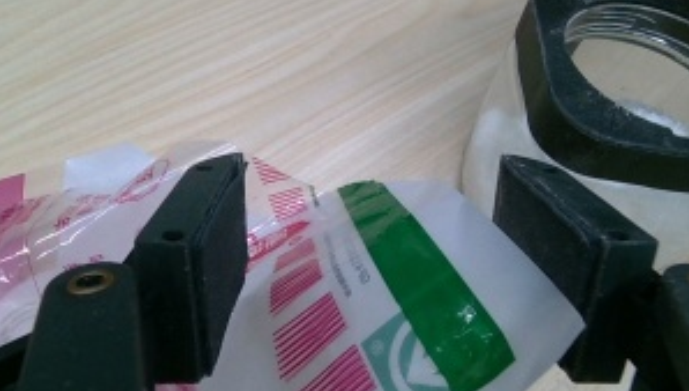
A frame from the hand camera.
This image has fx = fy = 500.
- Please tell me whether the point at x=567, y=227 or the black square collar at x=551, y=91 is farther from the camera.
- the black square collar at x=551, y=91
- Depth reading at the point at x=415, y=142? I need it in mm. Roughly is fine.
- 229 millimeters
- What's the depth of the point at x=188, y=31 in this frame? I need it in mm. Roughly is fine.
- 259 millimeters
